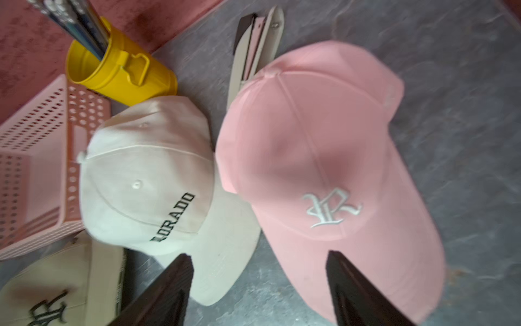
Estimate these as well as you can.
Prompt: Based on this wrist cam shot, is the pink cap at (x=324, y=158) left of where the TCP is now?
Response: No.

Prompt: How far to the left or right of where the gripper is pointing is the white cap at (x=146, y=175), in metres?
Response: From here, 0.118 metres to the left.

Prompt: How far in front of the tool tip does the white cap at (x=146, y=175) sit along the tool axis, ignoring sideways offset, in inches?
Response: I'd say 4.0 inches.

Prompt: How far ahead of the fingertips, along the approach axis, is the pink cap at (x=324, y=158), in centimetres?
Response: About 6.2 centimetres, forward only.

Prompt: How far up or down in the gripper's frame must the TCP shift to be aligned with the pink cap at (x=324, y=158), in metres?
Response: The gripper should go 0.027 metres up.

